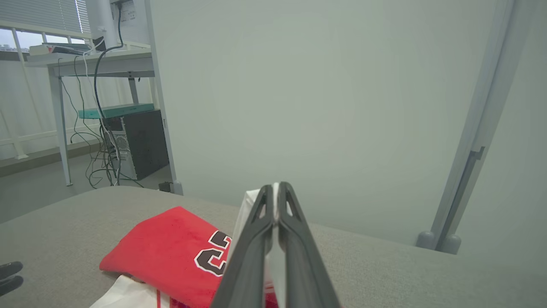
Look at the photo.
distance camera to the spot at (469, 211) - 51 centimeters
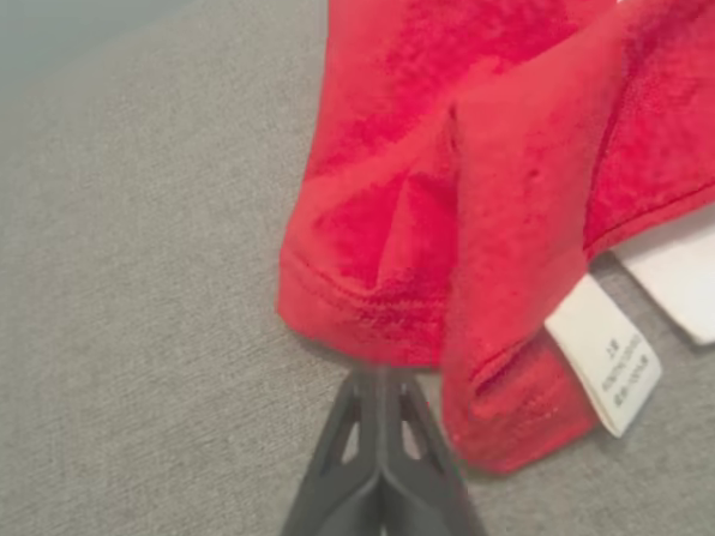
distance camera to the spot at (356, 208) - 17 centimeters
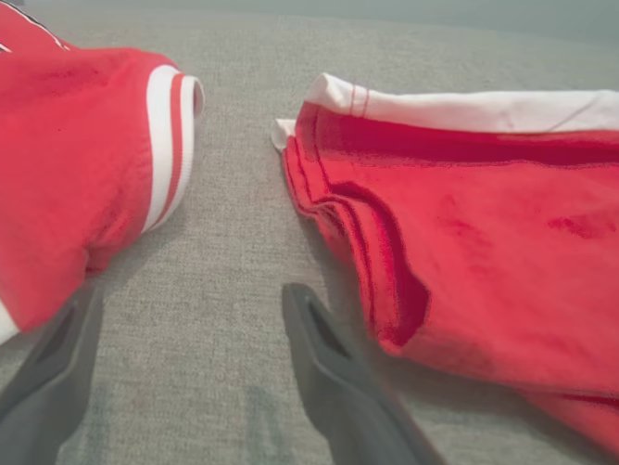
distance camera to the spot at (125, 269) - 15 centimeters
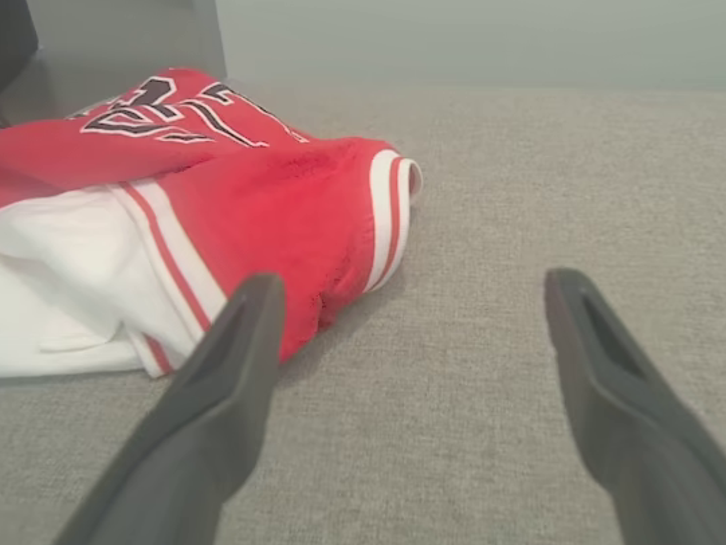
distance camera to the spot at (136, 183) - 30 centimeters
